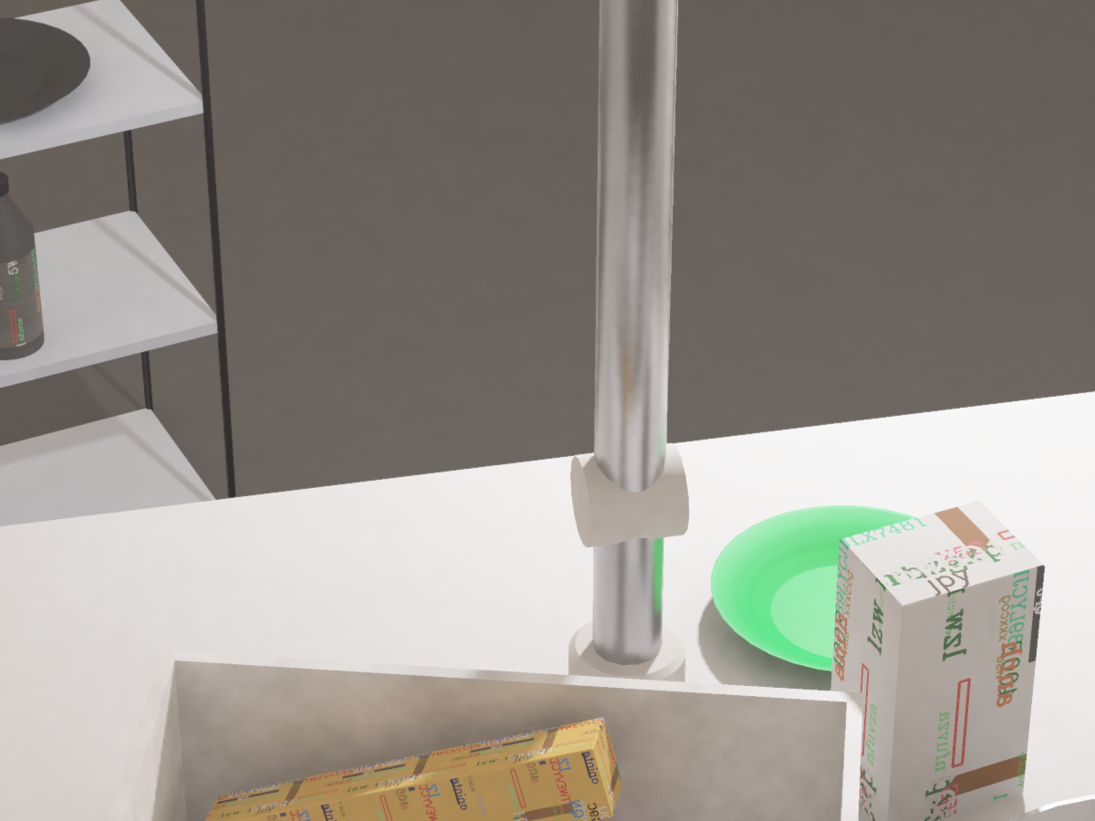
* **measured depth of the point at (872, 495) (m):** 2.2
* **farther one between the box @ (938, 660) and the point at (360, 327):** point at (360, 327)
* **nearer to lens (the point at (672, 178) / the point at (679, 285)):** point at (672, 178)
